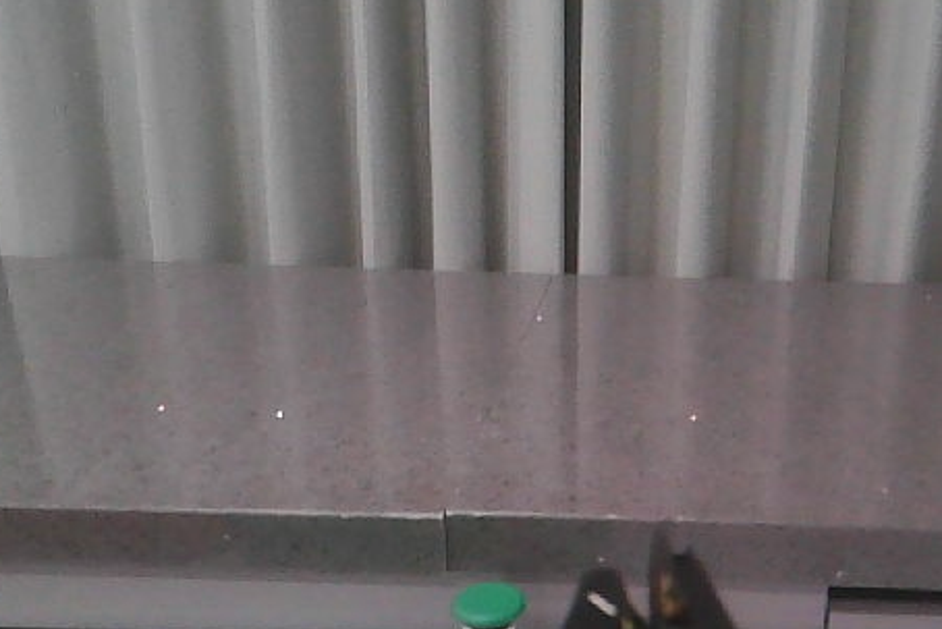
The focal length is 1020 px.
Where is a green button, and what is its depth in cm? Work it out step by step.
Position in the image: (492, 605)
Endpoints: (453, 606), (525, 606)
Apparent size = 525 − 453 = 72 px
True size ≈ 3.8 cm
Depth = focal length × true size ÷ apparent size = 1020 × 3.8 ÷ 72 = 53.8 cm
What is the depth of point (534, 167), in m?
1.164
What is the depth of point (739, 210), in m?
1.206
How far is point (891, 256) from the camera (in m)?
1.207
